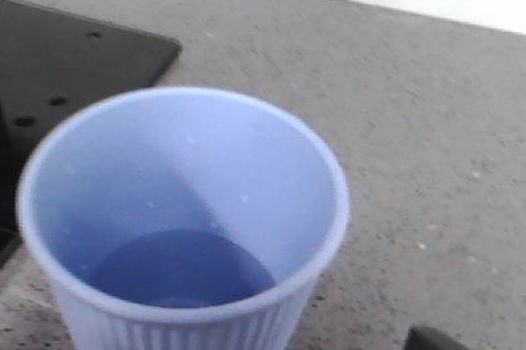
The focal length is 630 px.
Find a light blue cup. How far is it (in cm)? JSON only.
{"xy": [218, 167], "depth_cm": 20.3}
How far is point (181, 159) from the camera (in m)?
0.203
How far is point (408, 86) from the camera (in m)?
0.360
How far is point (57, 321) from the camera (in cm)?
25.3
